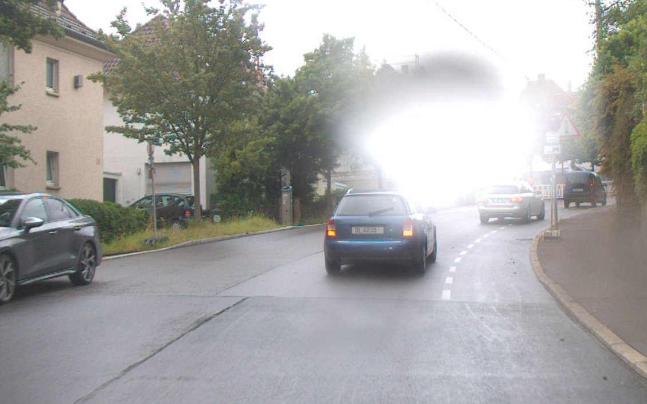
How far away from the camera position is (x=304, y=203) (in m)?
46.6

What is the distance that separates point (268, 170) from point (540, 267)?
25.5 metres

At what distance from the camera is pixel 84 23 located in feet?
110

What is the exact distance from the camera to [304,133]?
3917cm

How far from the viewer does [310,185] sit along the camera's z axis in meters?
46.8

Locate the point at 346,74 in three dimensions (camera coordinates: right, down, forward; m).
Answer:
(0.96, -5.18, 39.46)

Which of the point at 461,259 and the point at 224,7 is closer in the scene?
the point at 461,259

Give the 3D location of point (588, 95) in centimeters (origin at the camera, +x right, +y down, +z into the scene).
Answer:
(813, -312, 2813)

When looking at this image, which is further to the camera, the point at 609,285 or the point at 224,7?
the point at 224,7

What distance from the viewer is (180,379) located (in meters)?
7.16

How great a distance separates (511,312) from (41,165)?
22.1 m

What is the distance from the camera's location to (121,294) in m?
12.8

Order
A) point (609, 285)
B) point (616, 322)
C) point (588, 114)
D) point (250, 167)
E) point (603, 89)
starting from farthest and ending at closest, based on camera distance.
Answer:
point (250, 167), point (588, 114), point (603, 89), point (609, 285), point (616, 322)

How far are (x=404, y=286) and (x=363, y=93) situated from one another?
2699 centimetres

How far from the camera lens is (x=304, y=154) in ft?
148

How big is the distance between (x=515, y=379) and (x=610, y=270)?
8389mm

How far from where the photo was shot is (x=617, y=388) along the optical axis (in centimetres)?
686

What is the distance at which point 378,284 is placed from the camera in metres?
14.2

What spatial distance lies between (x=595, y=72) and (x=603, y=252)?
10820mm

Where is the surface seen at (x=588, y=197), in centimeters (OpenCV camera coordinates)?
(1358, -23, 4722)

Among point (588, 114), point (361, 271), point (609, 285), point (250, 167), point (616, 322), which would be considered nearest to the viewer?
point (616, 322)

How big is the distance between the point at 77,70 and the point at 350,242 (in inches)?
785

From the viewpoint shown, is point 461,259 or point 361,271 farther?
point 461,259
